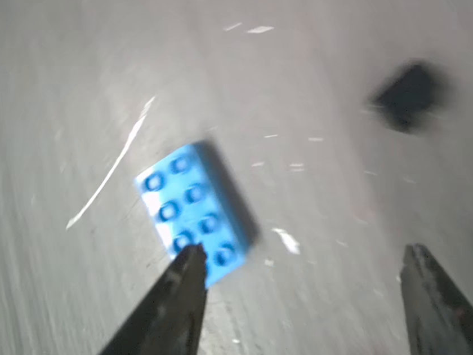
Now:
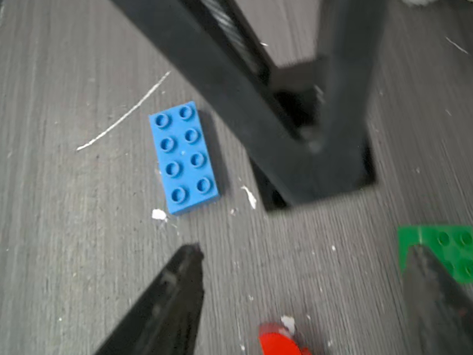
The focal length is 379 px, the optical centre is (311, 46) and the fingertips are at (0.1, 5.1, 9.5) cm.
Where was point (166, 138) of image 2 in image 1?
[164, 205]
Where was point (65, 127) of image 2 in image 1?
[45, 202]
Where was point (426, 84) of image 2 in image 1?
out of view
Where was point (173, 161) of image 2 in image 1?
[179, 232]
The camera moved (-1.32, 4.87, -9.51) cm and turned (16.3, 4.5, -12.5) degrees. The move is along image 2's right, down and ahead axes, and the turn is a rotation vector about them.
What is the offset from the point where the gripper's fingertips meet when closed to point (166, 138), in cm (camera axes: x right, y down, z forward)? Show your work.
Match in image 1: (164, 205)
Lens distortion: small
With the camera's turn undone = (164, 205) rotated by (-16.3, -4.5, 12.5) degrees = (47, 312)
Parallax in y = 312 − 138 = 174 px
Pixels from centre = 312 − 46 = 266 px
Depth = (focal length × move down − pixels from centre × move ahead) / parallax = (379 × 4.87 − 266 × (-9.51)) / 174 = (1845.73 − (-2529.66)) / 174 = 4375.39 / 174 = 25.1 cm
Right of the camera ≈ -9.6 cm
Down from the camera ≈ 5.7 cm
From the fingertips = (right, down, depth) − fingertips = (-9.6, 5.7, 25.1) − (0.1, 5.1, 9.5) = (-9.7, 0.6, 15.6) cm
Between the fingers? no
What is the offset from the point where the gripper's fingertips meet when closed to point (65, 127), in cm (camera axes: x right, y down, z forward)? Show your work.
Match in image 1: (45, 202)
Lens distortion: small
With the camera's turn undone = (45, 202) rotated by (-16.3, -4.5, 12.5) degrees = (-100, 280)
Parallax in x = -100 − 65 = -165 px
Pixels from centre = -100 − 311 = -411 px
Depth = (focal length × move right − pixels from centre × move ahead) / parallax = (379 × (-1.32) − (-411) × (-9.51)) / (-165) = (-500.28 − 3908.61) / (-165) = -4408.89 / (-165) = 26.7 cm
Right of the camera ≈ -17.3 cm
Down from the camera ≈ 5.3 cm
From the fingertips = (right, down, depth) − fingertips = (-17.3, 5.3, 26.7) − (0.1, 5.1, 9.5) = (-17.4, 0.2, 17.2) cm
Between the fingers? no
